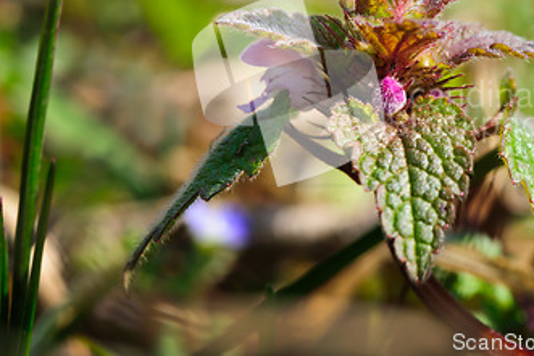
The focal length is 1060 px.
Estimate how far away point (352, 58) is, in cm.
11.8
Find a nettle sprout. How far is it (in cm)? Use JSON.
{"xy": [402, 111], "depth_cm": 11.8}
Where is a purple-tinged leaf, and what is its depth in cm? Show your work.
Location: (412, 171)
Edges: (397, 115), (429, 273)
Size in pixels = sqrt((429 - 397)^2 + (273 - 115)^2) = 161 px
Real size: about 1.7 cm
Distance from the camera = focal length * real size / size in pixels = 1060 * 1.7 / 161 = 11.2 cm
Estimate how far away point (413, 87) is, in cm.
12.0
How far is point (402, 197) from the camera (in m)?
0.110
